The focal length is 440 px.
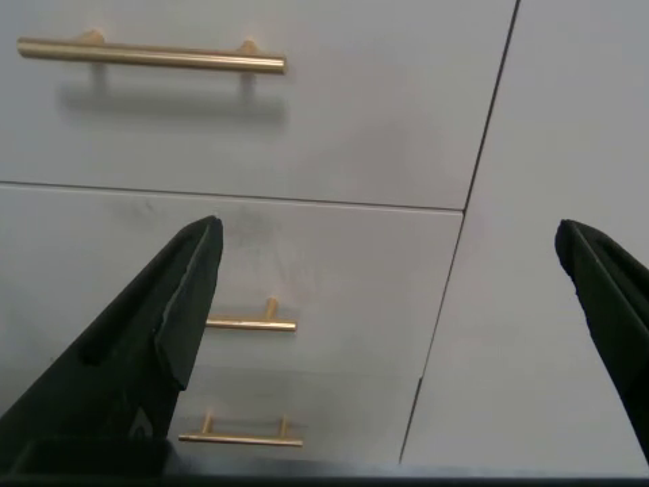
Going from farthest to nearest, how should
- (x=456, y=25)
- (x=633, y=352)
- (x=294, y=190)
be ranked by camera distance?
(x=294, y=190) > (x=456, y=25) > (x=633, y=352)

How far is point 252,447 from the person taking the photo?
0.52 metres

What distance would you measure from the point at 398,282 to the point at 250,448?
1.037 ft

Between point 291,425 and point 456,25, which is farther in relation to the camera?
point 291,425

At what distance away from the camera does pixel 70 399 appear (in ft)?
0.23

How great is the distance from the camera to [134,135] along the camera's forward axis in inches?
10.77

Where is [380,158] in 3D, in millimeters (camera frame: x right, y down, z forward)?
(35, -52, 271)

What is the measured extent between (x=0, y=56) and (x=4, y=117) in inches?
1.49

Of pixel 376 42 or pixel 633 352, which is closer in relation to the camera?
pixel 633 352

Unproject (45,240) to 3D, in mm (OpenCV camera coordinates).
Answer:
(-201, -2, 334)

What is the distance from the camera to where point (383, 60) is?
0.23 meters

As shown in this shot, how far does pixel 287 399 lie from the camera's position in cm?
45.6

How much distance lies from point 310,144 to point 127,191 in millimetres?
129

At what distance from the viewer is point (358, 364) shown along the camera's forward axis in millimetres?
410

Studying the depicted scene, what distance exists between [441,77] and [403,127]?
0.115 ft

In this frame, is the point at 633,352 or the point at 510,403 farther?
the point at 510,403

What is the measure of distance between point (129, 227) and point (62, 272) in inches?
3.15

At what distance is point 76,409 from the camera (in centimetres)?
6.9

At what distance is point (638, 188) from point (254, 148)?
249 mm

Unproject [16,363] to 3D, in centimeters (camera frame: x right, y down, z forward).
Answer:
(-29.5, 11.6, 44.7)

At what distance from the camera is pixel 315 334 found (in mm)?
385

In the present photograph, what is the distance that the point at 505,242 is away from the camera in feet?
1.01

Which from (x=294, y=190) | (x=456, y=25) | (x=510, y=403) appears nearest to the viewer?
(x=456, y=25)
